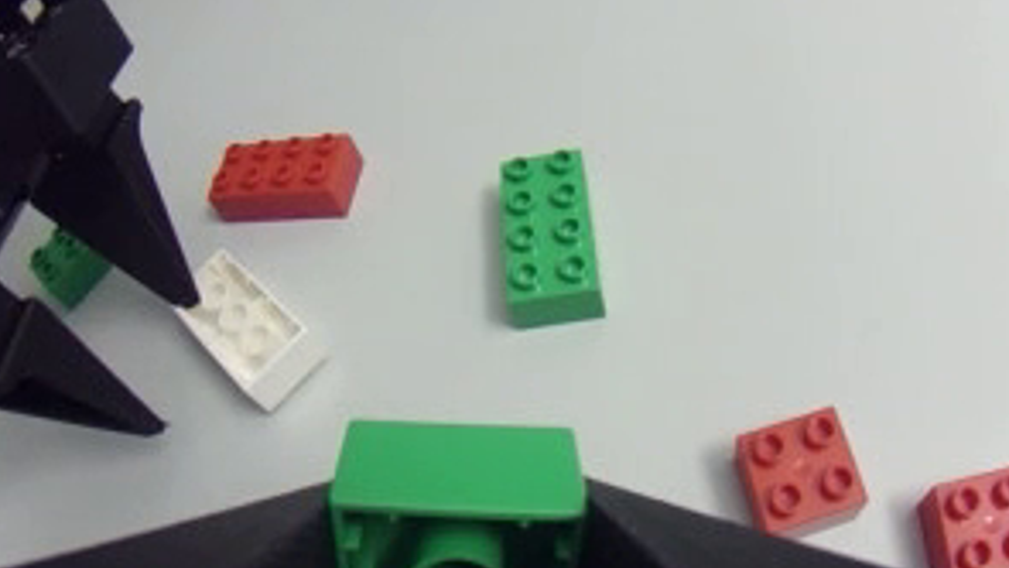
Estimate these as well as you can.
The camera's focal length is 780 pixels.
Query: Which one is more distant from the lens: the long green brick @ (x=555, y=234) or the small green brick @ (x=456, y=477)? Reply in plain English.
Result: From the camera's viewpoint, the farther of the long green brick @ (x=555, y=234) and the small green brick @ (x=456, y=477) is the long green brick.
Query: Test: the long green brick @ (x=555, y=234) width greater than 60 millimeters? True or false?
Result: false
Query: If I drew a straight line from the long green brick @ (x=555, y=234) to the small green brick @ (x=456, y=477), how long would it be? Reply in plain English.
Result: The segment joining the long green brick @ (x=555, y=234) and the small green brick @ (x=456, y=477) has a length of 7.0 inches.
